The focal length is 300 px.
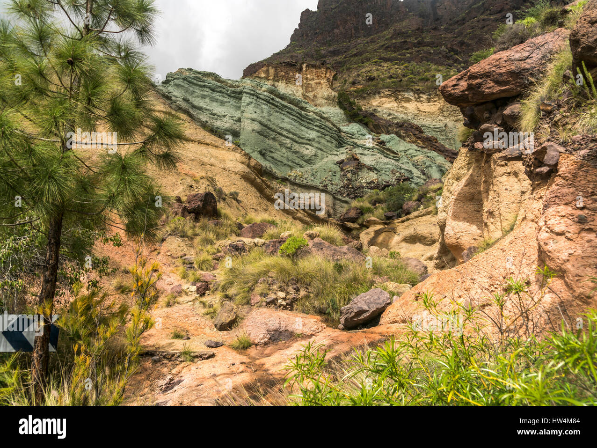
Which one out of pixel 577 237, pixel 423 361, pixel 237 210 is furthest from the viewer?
pixel 237 210

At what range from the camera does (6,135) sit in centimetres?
260

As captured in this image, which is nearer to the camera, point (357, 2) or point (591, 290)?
point (591, 290)

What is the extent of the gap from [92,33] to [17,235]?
3023mm

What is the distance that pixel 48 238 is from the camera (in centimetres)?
346

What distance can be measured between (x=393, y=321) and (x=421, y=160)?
21640mm

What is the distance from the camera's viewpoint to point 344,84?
38.7 metres

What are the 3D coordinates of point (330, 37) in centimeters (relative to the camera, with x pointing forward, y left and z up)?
(5914, -628, 3712)

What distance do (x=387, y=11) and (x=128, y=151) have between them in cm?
7755

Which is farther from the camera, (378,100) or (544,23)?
(378,100)

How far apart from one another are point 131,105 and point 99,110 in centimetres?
37

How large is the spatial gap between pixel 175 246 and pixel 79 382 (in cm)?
792

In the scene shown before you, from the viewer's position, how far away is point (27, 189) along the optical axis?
286 cm

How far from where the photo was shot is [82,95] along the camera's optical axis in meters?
3.35

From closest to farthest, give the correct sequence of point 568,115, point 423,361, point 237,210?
point 423,361
point 568,115
point 237,210

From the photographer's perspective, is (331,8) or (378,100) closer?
(378,100)

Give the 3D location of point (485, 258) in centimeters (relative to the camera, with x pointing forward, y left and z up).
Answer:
(419, -265, -48)

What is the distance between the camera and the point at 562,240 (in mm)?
2641

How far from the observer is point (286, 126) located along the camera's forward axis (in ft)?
69.5

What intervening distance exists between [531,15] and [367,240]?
33.2 feet

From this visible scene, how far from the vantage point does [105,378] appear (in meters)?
3.61

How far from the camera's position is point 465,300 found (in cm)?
361
